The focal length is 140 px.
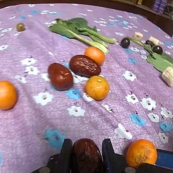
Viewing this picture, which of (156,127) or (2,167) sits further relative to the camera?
(156,127)

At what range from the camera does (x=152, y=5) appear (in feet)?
4.24

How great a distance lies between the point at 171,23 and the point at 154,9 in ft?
0.91

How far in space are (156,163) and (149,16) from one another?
61.43 inches

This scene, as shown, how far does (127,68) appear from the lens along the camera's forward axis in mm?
269

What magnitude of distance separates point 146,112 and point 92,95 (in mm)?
86

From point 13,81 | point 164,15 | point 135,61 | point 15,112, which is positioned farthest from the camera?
point 164,15

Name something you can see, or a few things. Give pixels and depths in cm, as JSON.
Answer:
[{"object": "green grape", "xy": [20, 27], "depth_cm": 32.6}, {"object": "green leaf", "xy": [165, 62], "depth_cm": 30.8}, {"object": "dark red date", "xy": [87, 164], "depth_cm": 9.1}]

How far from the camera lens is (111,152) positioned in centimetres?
9.4

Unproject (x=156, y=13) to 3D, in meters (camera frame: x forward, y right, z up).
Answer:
(1.250, 0.723, 0.791)

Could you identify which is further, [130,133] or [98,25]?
[98,25]

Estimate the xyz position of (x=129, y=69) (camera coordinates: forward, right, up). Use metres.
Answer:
(0.268, 0.082, 0.033)

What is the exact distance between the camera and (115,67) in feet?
0.86

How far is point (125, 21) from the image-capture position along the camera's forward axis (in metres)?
0.54

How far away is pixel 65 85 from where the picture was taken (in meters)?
0.19

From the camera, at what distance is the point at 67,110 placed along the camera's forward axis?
0.580ft

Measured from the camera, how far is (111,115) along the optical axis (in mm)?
169

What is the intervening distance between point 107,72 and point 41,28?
0.23 m
